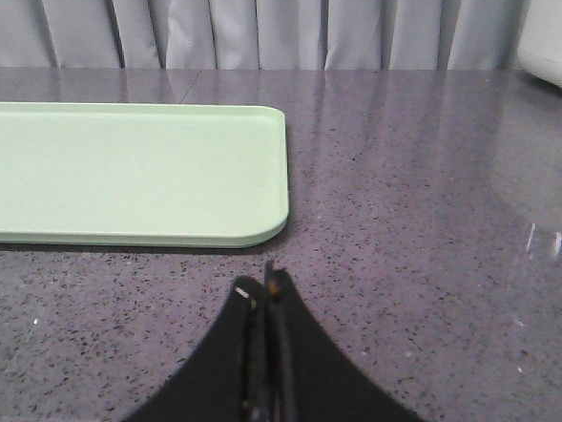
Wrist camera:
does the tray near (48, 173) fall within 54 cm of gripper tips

yes

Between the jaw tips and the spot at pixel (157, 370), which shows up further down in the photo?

the spot at pixel (157, 370)

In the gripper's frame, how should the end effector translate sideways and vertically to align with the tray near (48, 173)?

17.0 cm left / 5.6 cm down

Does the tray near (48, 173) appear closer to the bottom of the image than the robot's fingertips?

no

